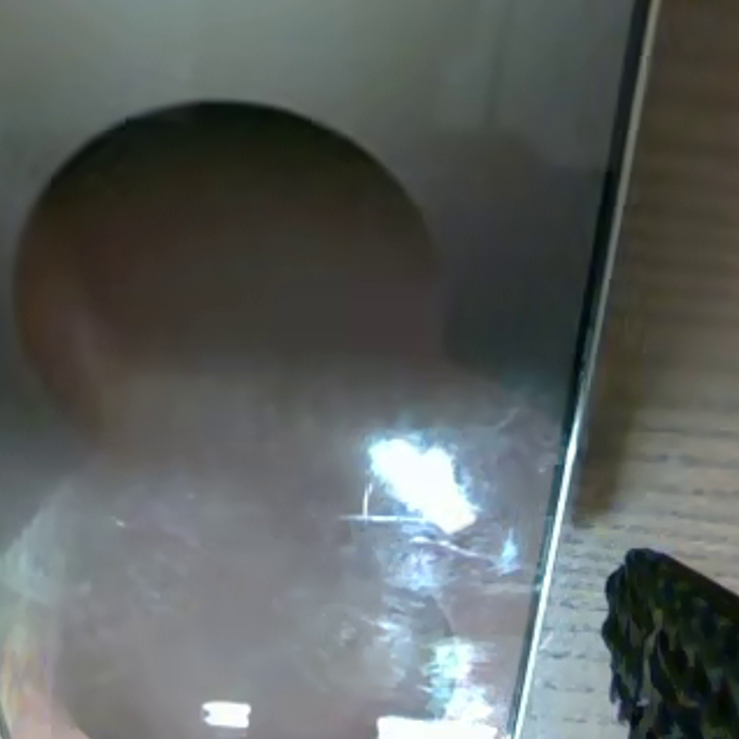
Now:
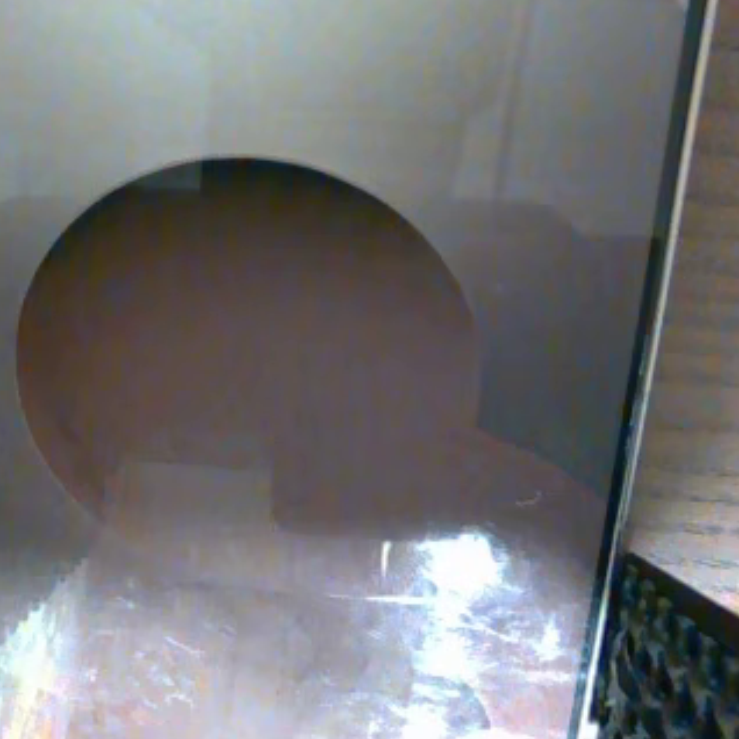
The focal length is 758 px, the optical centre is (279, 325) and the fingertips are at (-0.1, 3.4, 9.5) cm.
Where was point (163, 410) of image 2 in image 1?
[147, 340]
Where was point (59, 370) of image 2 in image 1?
[51, 313]
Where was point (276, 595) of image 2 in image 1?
[255, 514]
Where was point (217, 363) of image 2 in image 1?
[197, 297]
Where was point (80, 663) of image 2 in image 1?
[73, 578]
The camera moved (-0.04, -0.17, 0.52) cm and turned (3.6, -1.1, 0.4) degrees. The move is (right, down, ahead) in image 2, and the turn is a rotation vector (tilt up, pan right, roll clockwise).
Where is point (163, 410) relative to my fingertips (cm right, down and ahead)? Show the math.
Match in image 1: (147, 340)
Lens distortion: small
With the camera's turn undone = (147, 340) rotated by (-3.6, 1.1, -0.4) degrees = (162, 389)
Disparity in y = 389 - 410 = -21 px
Pixels from centre = 389 - 325 = 64 px
Depth = (focal length × move down - pixels from centre × move ahead) / disparity = (758 × (-0.17) - 64 × 0.52) / (-21) = (-128.86 - 33.28) / (-21) = -162.14 / (-21) = 7.7 cm
Right of the camera = (x - centre x) × depth / focal length = (163 - 279) × 7.7 / 758 = -1.2 cm
Down from the camera = (y - centre y) × depth / focal length = (410 - 325) × 7.7 / 758 = 0.9 cm
Offset = (right, down, depth) - fingertips = (-1.2, 0.9, 7.7) - (-0.1, 3.4, 9.5) = (-1.1, -2.5, -1.8) cm
Would the fingertips close on that exact spot? no
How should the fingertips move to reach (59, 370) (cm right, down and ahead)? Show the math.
Match in image 1: (51, 313)
Lens distortion: small
With the camera's turn undone = (51, 313) rotated by (-3.6, 1.1, -0.4) degrees = (67, 362)
Disparity in x = 67 - 59 = 8 px, too small to triangulate
Depth by eye ≈ 7.6 cm
Right of the camera = (x - centre x) × depth / focal length = (59 - 279) × 7.6 / 758 = -2.2 cm
Down from the camera = (y - centre y) × depth / focal length = (370 - 325) × 7.6 / 758 = 0.5 cm
Offset = (right, down, depth) - fingertips = (-2.2, 0.5, 7.6) - (-0.1, 3.4, 9.5) = (-2.1, -2.9, -1.9) cm
Would the fingertips close on that exact spot? no
